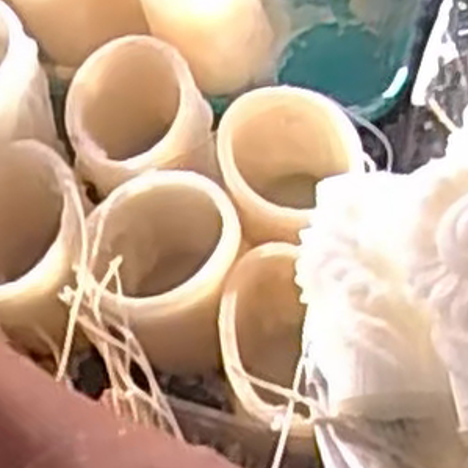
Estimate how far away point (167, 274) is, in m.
0.481
